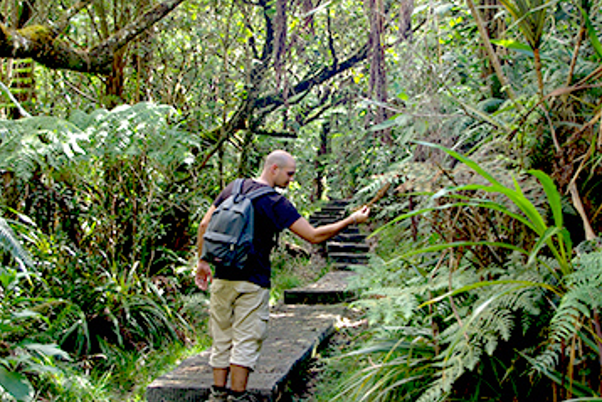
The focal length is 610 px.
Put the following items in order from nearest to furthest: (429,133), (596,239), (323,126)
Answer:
(596,239), (429,133), (323,126)

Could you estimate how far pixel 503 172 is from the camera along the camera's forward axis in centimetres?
234

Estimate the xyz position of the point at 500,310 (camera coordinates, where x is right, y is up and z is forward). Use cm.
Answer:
(75, -41, 227)

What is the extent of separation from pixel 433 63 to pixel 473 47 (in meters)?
0.44

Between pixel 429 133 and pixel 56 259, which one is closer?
pixel 429 133

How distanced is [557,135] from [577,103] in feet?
0.50

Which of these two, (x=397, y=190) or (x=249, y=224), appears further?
(x=249, y=224)

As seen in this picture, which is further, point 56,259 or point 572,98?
point 56,259

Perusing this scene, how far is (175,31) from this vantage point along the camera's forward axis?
8.01 m

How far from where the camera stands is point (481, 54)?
361cm

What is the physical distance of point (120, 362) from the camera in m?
5.02

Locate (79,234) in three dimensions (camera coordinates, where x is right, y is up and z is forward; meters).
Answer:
(-2.06, -0.32, 5.70)

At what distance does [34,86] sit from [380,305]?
16.6ft

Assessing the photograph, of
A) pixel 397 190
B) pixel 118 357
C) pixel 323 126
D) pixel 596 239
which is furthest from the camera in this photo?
pixel 323 126

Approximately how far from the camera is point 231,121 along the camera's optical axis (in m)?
8.25

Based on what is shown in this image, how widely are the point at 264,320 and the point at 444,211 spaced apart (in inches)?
54.3

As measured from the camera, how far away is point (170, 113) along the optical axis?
578cm

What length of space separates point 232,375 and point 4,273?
1374mm

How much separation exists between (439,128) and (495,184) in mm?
1234

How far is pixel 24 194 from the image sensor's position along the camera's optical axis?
5239 millimetres

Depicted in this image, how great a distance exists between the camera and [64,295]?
16.9 feet

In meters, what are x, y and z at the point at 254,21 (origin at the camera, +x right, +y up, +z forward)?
(-0.70, 2.72, 9.30)

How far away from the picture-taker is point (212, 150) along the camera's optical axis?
25.7 feet
